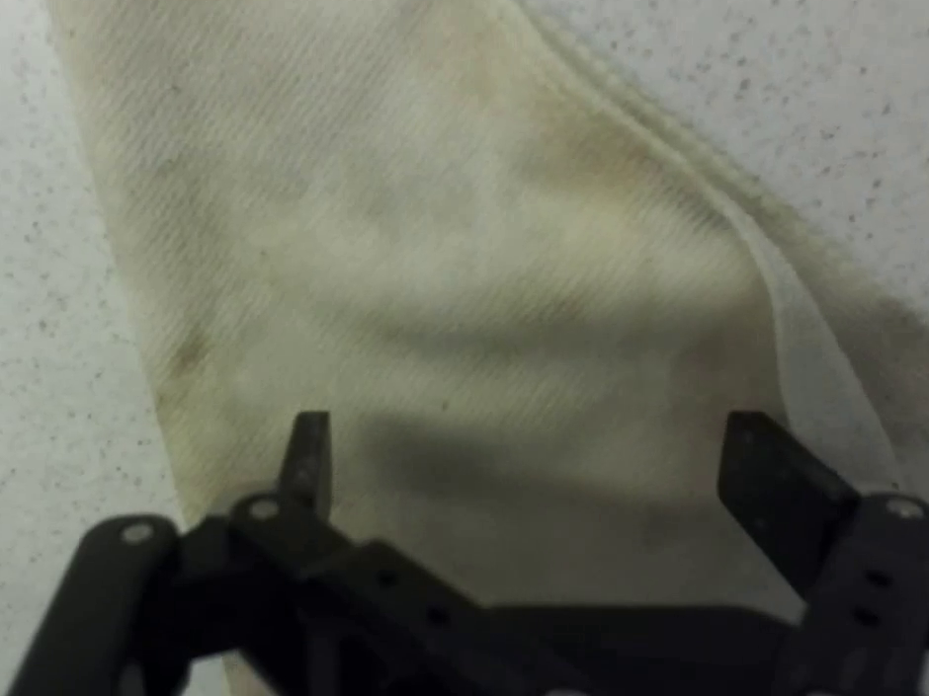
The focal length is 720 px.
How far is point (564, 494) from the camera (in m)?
0.19
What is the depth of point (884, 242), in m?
0.17
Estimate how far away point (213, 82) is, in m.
0.17
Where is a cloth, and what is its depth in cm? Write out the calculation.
Position in the image: (447, 253)
Opposite edges: (126, 287), (893, 300)
Apparent span = sqrt((893 - 126)^2 + (300 - 287)^2) = 767 px
Physical span ≈ 18.3 cm
Distance = focal length * physical span / apparent span = 720 * 18.3 / 767 = 17.2 cm
